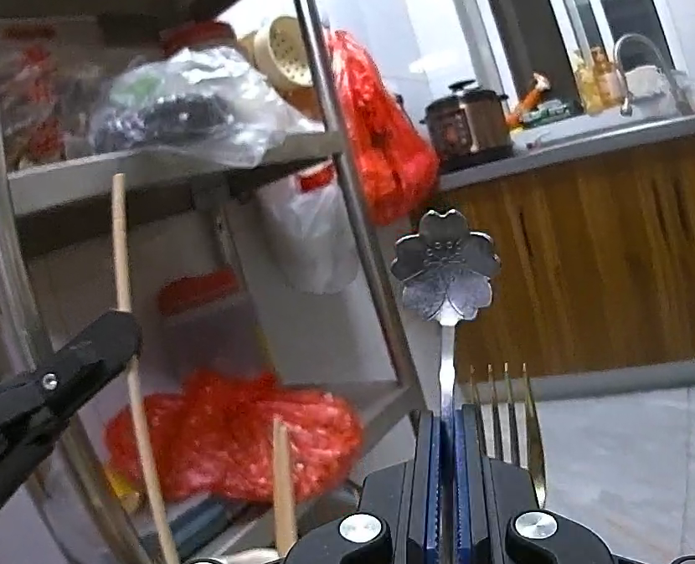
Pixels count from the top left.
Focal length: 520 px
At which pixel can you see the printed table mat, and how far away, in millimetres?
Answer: I can't spot any printed table mat.
depth check: point (615, 118) vs the flower-ended steel spoon, which is farther
Answer: Point (615, 118) lies farther out.
